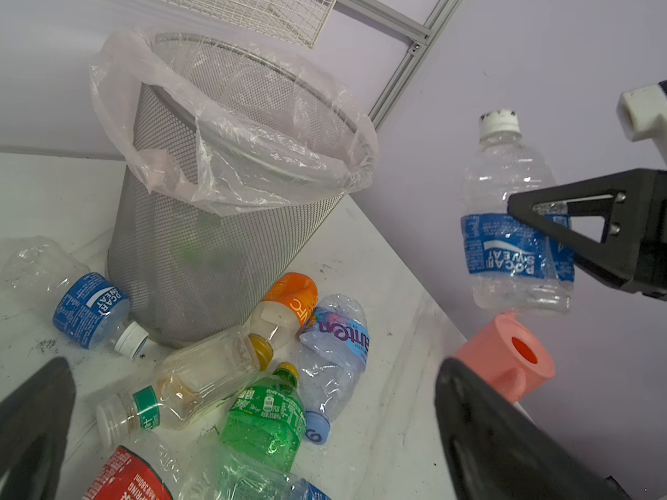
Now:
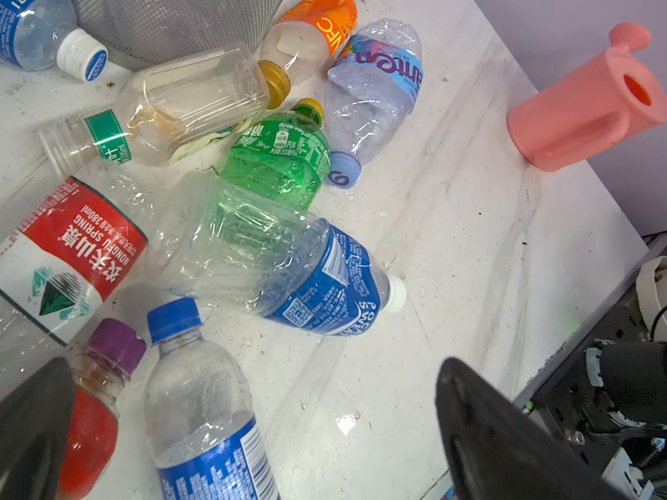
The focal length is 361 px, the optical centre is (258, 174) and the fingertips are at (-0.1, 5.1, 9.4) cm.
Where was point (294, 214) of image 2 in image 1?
[282, 477]
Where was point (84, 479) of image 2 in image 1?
out of view
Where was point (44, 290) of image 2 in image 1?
out of view
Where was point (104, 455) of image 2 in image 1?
out of view
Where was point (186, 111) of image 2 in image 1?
[202, 385]
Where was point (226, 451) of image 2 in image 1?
out of view
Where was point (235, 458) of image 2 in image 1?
out of view
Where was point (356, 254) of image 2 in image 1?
out of view
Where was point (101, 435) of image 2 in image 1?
out of view
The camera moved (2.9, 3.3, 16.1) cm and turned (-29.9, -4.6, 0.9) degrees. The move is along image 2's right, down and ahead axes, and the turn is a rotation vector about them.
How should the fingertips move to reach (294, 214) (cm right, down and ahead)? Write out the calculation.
Match in image 1: (282, 477)
Lens distortion: small, but non-square pixels can throw off triangulation
Depth ≈ 24.1 cm
Right of the camera ≈ 2.4 cm
Down from the camera ≈ 2.5 cm
From the fingertips = (right, down, depth) - fingertips = (2.4, 2.5, 24.1) - (-0.1, 5.1, 9.4) = (2.5, -2.6, 14.7) cm
Would closing now pinch that exact spot? no
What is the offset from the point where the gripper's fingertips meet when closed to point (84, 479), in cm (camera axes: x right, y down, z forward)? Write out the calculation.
Match in image 1: out of view, so can't triangulate
Depth ≈ 16.9 cm
Right of the camera ≈ -8.2 cm
Down from the camera ≈ 13.4 cm
From the fingertips = (right, down, depth) - fingertips = (-8.2, 13.4, 16.9) - (-0.1, 5.1, 9.4) = (-8.1, 8.3, 7.5) cm
Would closing now pinch that exact spot? no
